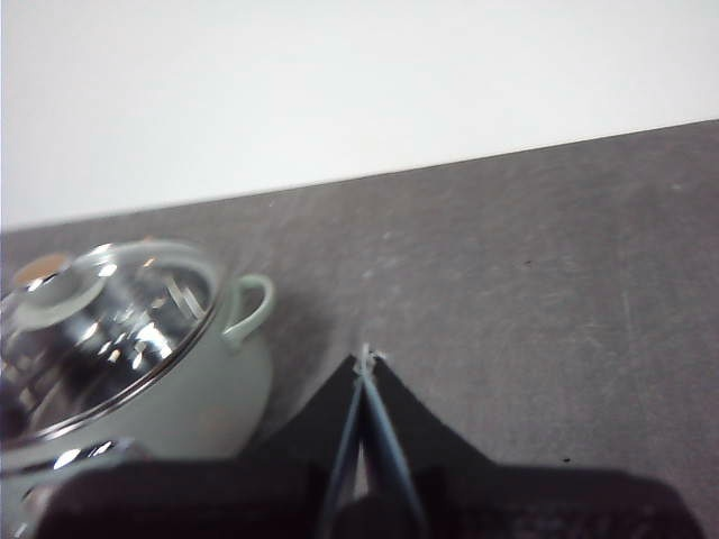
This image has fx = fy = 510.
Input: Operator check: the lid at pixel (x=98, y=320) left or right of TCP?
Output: Left.
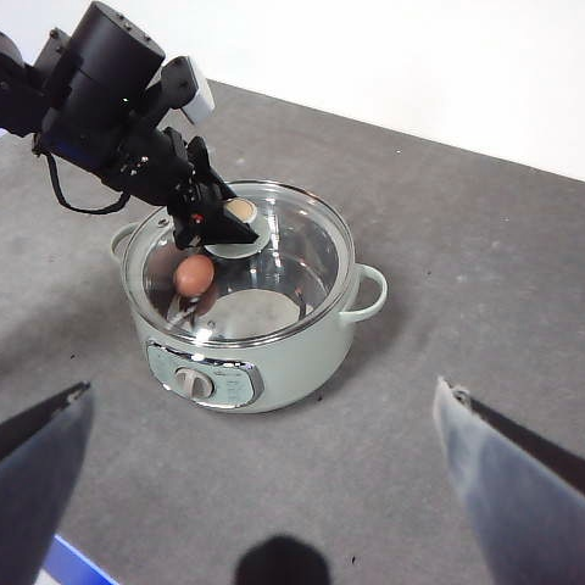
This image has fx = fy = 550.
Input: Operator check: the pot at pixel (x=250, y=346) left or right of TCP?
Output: Left.
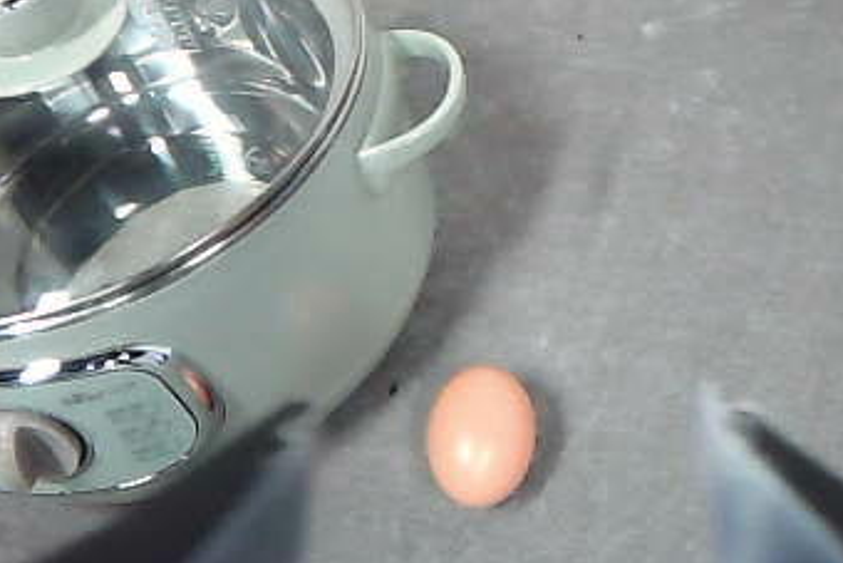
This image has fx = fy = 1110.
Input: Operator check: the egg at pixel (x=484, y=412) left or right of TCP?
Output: Left.
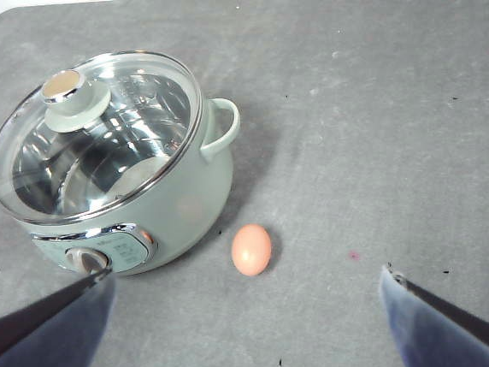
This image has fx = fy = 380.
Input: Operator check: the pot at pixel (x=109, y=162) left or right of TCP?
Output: Left.
